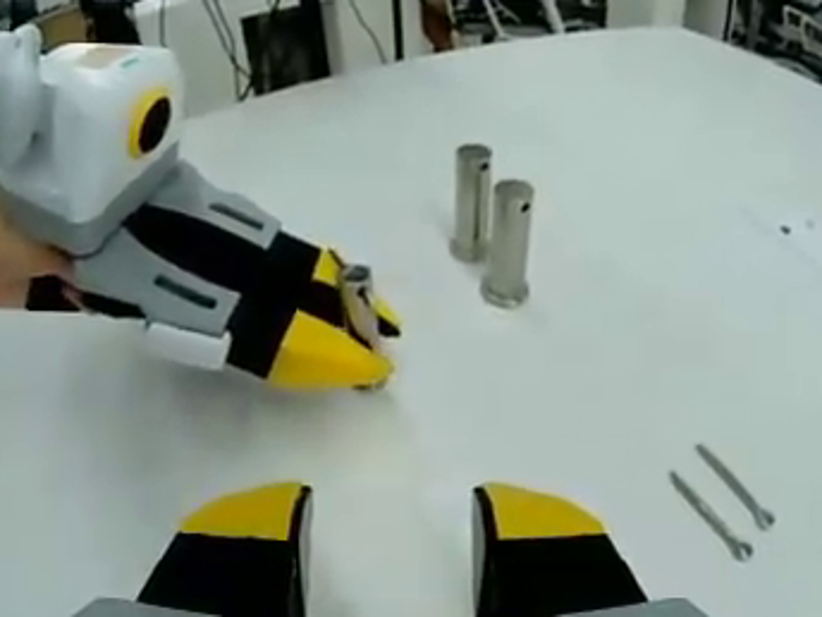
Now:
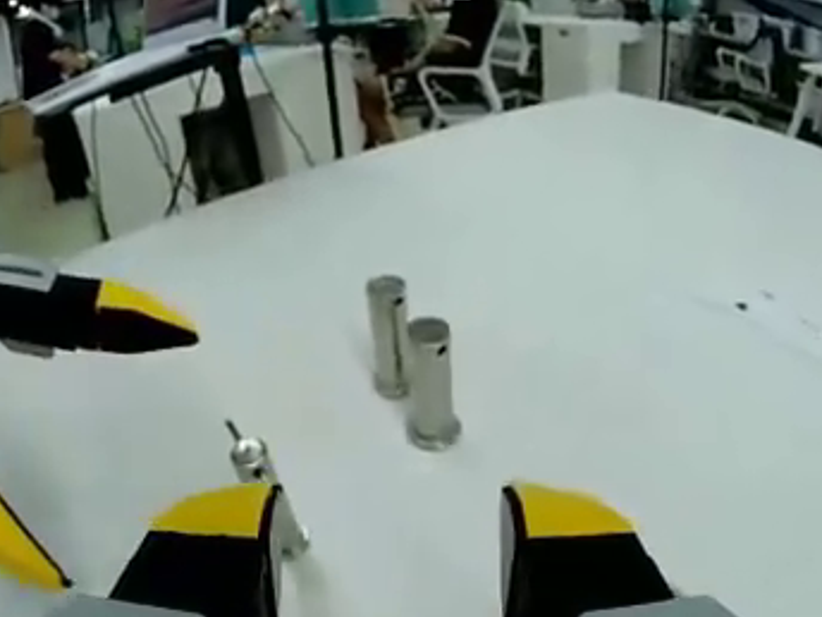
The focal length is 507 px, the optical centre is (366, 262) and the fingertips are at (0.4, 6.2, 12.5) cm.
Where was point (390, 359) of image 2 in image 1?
[469, 225]
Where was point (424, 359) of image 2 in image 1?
[506, 218]
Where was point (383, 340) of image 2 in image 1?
[465, 206]
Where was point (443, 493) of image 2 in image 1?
[511, 348]
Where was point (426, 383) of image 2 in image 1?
[505, 242]
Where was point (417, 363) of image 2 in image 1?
[497, 224]
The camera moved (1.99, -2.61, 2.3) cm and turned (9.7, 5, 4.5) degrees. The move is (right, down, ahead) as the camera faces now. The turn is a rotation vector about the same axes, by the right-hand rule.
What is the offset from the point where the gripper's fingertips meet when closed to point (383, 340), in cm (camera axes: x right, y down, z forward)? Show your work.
In image 1: (465, 206)
Lens distortion: small
Corrected for the turn = (465, 206) rotated by (-9.7, -5, -4.5) degrees = (418, 286)
Parallax in y = 286 - 340 = -54 px
Pixels from centre = 286 - 262 = 24 px
Depth = (focal length * move down - pixels from centre * move ahead) / parallax = (507 * (-2.61) - 24 * 2.3) / (-54) = (-1323.27 - 55.2) / (-54) = -1378.47 / (-54) = 25.5 cm
Right of the camera = (x - centre x) * depth / focal length = (383 - 366) * 25.5 / 507 = 0.9 cm
Down from the camera = (y - centre y) * depth / focal length = (340 - 262) * 25.5 / 507 = 3.9 cm
From the fingertips = (right, down, depth) - fingertips = (0.9, 3.9, 25.5) - (0.4, 6.2, 12.5) = (0.5, -2.3, 13.0) cm
Between the fingers? no
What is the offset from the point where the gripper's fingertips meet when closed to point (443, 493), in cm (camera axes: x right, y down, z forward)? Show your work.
In image 1: (511, 348)
Lens distortion: too large to triangulate
Depth ≈ 20.4 cm
Right of the camera ≈ 3.3 cm
Down from the camera ≈ 10.1 cm
From the fingertips = (right, down, depth) - fingertips = (3.3, 10.1, 20.4) - (0.4, 6.2, 12.5) = (2.9, 3.9, 7.9) cm
Between the fingers? no
